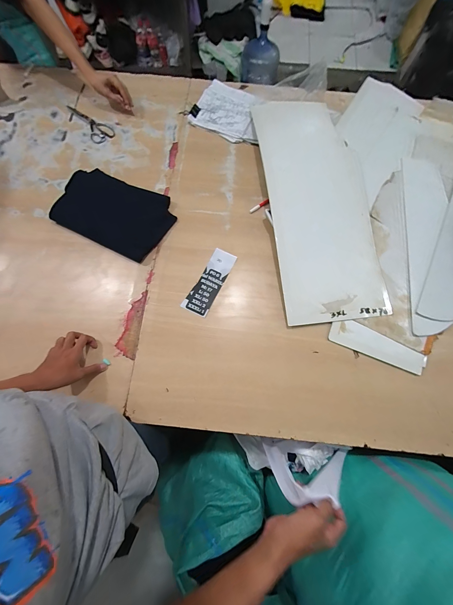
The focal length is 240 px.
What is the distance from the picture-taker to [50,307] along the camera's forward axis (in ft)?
2.192

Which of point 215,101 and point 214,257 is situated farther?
point 215,101

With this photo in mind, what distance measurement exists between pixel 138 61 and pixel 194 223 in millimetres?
1725

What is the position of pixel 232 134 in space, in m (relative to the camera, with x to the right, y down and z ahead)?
(0.020, -0.570, 0.801)

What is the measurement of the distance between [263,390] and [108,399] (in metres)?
0.392

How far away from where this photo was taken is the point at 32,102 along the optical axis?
2.968 ft

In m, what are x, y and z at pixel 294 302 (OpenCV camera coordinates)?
(0.193, -0.001, 0.664)

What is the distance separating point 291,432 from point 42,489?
1.665ft

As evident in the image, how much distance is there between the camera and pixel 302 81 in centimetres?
82.0

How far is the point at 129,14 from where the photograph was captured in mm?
1501

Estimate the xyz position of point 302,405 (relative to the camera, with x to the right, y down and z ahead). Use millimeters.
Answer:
(194, 261, 599)

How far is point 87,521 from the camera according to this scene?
0.941ft

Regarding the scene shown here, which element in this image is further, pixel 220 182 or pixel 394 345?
pixel 220 182

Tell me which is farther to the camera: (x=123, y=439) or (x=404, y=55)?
(x=404, y=55)

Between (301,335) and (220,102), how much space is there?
0.852m

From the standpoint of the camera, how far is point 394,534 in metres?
0.410

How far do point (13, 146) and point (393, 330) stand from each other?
4.471 ft

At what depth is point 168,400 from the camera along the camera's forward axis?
59.8 cm

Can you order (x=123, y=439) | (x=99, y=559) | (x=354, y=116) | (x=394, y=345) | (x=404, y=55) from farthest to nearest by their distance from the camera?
(x=404, y=55) → (x=354, y=116) → (x=394, y=345) → (x=123, y=439) → (x=99, y=559)

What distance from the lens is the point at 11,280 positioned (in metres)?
0.685

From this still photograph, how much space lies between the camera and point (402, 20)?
5.597 ft

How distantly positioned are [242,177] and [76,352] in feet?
2.313

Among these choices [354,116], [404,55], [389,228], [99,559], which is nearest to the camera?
[99,559]
